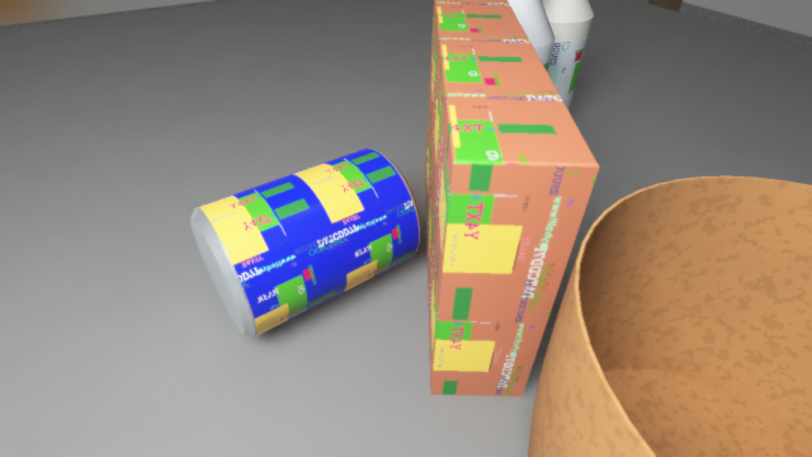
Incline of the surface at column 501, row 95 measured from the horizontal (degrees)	0
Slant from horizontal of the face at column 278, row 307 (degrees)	87
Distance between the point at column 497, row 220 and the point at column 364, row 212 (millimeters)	101
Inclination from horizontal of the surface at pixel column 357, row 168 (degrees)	4
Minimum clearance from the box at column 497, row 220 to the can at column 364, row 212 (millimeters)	5
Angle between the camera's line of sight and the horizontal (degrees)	40
